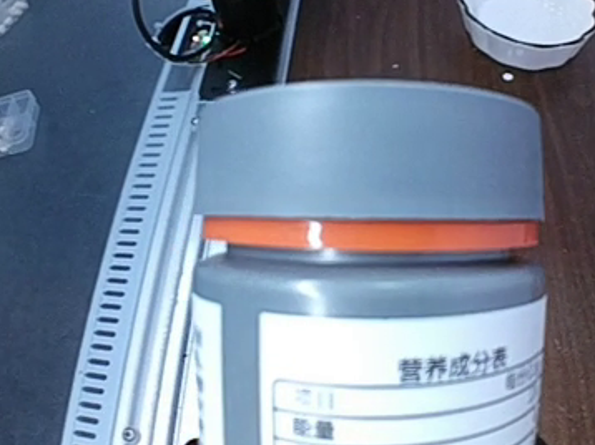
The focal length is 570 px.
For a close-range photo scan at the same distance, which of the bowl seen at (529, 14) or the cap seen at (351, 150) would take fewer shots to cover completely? The cap.
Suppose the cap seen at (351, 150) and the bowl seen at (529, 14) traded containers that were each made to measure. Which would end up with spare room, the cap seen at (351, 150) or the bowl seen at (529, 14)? The cap.
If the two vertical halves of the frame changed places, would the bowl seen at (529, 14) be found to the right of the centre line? No.
